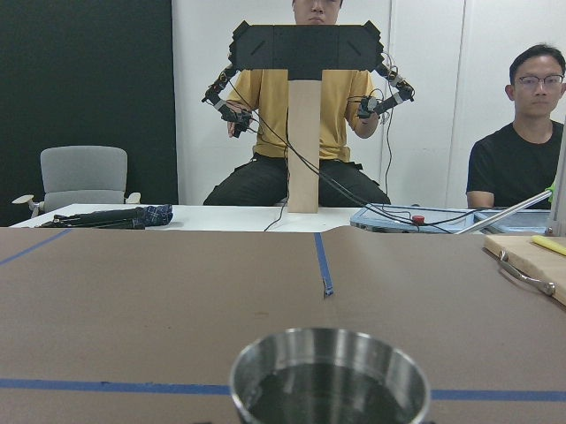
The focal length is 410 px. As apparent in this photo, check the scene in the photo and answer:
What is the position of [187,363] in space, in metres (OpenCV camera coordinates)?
(-0.071, 0.111, 0.307)

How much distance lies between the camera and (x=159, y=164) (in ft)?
7.795

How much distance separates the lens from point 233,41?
3.859ft

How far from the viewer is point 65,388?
0.277 metres

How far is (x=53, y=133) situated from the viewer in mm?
2314

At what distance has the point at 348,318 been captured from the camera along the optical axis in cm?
37.9

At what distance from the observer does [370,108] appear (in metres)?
1.341

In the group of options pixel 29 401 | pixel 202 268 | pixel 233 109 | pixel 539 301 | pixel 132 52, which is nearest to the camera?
pixel 29 401

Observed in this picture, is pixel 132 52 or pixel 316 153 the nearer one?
pixel 316 153

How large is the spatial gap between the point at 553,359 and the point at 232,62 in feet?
3.606

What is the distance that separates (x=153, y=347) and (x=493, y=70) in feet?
8.689

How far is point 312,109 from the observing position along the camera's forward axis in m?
1.210

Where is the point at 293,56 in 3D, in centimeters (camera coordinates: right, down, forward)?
(2.8, -45.0, 117.4)

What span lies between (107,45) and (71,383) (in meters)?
2.347

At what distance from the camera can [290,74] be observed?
118.7 centimetres

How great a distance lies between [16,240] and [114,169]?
1.777 m

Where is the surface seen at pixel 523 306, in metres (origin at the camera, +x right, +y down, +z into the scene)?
(0.238, 0.091, 0.407)

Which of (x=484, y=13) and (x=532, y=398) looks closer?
(x=532, y=398)

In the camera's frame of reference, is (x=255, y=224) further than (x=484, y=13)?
No

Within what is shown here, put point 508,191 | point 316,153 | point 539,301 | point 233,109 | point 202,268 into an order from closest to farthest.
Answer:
point 539,301
point 202,268
point 316,153
point 233,109
point 508,191

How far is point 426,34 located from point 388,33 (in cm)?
21.8

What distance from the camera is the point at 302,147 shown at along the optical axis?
4.060 feet

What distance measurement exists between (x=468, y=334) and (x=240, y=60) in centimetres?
103.3
